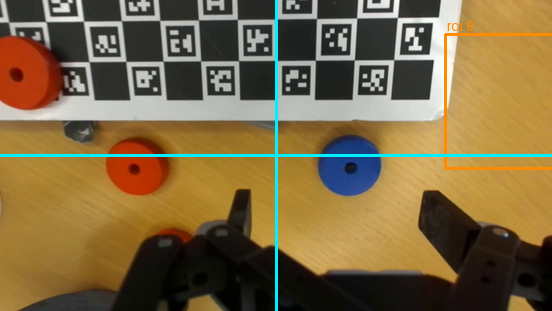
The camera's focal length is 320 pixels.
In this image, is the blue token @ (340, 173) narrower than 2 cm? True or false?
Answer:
false
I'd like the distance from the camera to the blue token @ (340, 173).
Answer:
It's roughly 19.3 cm from the lens.
